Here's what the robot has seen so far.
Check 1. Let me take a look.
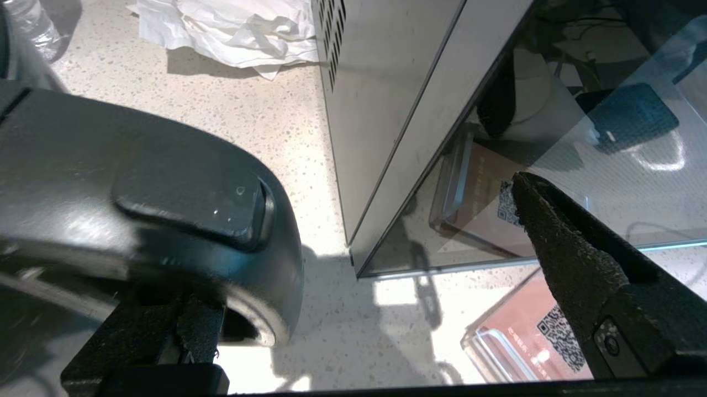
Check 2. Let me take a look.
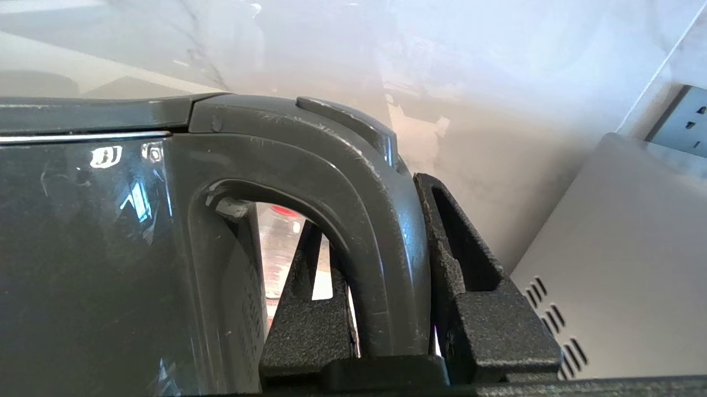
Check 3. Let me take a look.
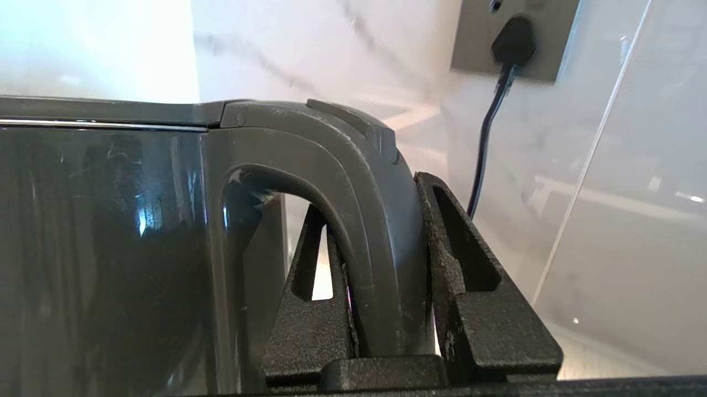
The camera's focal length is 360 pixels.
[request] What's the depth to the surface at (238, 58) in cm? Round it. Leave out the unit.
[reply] 45
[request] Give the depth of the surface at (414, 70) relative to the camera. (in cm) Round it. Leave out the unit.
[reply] 33
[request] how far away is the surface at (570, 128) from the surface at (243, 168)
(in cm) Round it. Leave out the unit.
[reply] 27
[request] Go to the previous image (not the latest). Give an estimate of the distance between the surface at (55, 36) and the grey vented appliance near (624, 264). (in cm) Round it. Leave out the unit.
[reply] 58
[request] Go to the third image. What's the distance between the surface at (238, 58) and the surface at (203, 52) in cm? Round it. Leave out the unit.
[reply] 7
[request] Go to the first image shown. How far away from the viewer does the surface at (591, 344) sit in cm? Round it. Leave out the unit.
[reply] 8
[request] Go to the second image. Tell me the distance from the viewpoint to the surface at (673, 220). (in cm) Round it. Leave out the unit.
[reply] 27
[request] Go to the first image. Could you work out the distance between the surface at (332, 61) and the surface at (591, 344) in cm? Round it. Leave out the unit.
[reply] 26
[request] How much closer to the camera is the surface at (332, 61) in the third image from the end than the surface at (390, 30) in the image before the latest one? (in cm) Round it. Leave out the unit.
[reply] 6
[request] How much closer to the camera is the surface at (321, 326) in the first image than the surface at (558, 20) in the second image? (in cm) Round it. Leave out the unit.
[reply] 7
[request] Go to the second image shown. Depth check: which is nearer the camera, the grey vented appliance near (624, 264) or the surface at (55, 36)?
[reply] grey vented appliance near (624, 264)
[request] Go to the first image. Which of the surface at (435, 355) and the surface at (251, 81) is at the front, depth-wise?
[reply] surface at (435, 355)
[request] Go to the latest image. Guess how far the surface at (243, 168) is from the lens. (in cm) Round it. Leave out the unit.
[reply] 10
